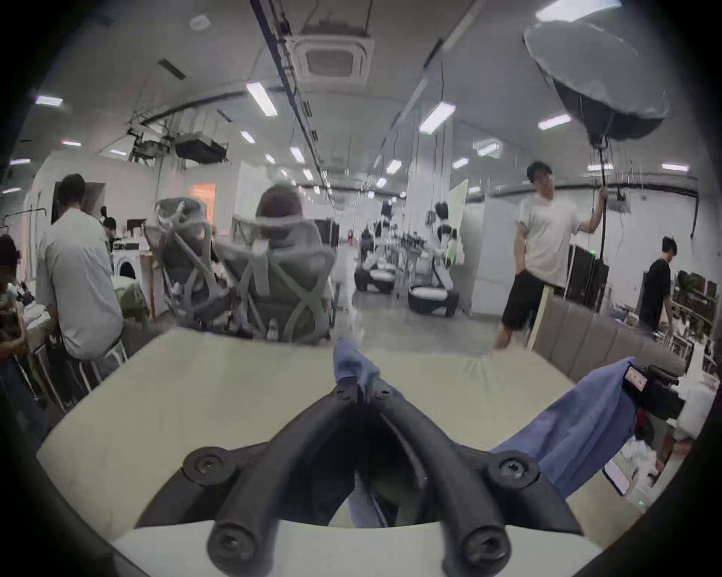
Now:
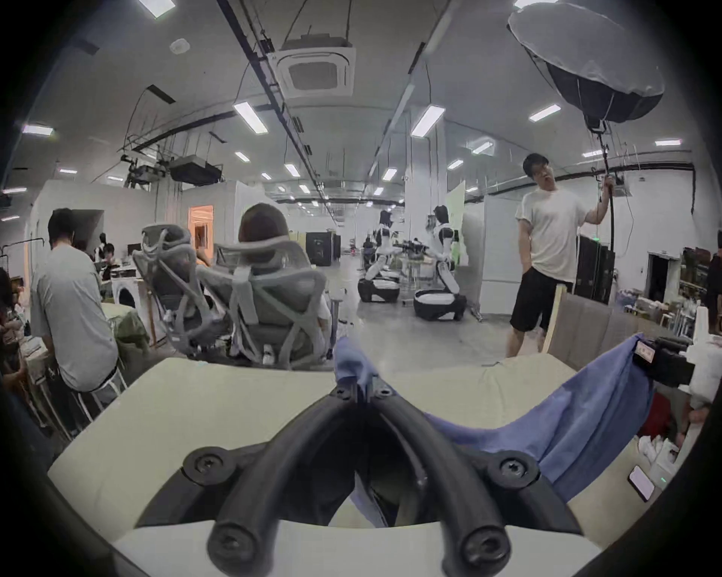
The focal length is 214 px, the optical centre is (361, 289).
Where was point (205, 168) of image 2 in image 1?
[211, 146]
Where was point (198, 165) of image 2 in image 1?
[204, 143]
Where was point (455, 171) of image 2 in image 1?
[460, 170]
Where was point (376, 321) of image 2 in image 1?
[370, 311]
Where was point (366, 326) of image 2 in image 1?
[360, 315]
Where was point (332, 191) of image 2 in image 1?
[334, 179]
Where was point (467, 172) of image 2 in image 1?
[471, 172]
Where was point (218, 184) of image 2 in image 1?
[222, 163]
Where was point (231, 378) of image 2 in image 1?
[237, 349]
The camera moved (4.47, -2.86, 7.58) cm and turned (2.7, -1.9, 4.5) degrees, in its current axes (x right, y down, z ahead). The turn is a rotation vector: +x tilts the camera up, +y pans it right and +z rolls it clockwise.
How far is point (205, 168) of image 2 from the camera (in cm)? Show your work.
Match in image 1: (211, 146)
Lens distortion: too large to triangulate
Estimated depth ≈ 426.2 cm
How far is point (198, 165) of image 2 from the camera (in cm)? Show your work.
Match in image 1: (204, 143)
Lens distortion: too large to triangulate
Estimated depth ≈ 393.0 cm
